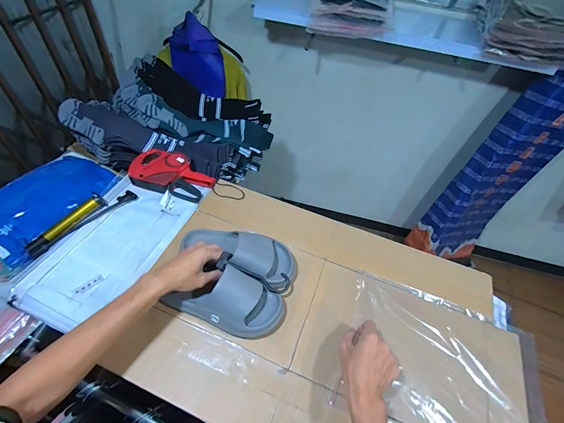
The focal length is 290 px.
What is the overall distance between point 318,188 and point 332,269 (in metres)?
1.309

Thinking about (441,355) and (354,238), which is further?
(354,238)

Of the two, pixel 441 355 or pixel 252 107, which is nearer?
pixel 441 355

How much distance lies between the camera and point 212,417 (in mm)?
496

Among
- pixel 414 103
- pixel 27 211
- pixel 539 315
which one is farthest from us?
pixel 539 315

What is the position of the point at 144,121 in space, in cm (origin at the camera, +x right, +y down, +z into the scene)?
(-46.1, -30.2, 96.1)

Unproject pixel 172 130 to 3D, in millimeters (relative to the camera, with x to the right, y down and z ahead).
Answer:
(-368, -273, 967)

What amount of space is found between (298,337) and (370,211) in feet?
4.759

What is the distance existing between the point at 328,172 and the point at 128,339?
1.554 m

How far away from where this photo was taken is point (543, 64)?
1.007 metres

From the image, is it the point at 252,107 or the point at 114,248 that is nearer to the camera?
the point at 114,248

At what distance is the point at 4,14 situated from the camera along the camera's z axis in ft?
4.479

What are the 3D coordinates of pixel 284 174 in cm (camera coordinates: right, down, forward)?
(2.0, -24.7, 193.6)

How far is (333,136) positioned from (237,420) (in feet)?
5.171

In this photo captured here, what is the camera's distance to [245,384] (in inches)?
20.65

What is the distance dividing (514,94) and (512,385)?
1350mm

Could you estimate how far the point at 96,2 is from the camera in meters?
1.574

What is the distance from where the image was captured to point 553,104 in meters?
1.100

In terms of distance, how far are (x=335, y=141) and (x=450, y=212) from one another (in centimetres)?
76.3

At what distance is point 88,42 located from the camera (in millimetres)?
1723

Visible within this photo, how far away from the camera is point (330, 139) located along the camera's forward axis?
1788 mm

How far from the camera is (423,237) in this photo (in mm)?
1598

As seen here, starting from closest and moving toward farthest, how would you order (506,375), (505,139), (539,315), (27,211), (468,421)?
(468,421), (506,375), (27,211), (505,139), (539,315)
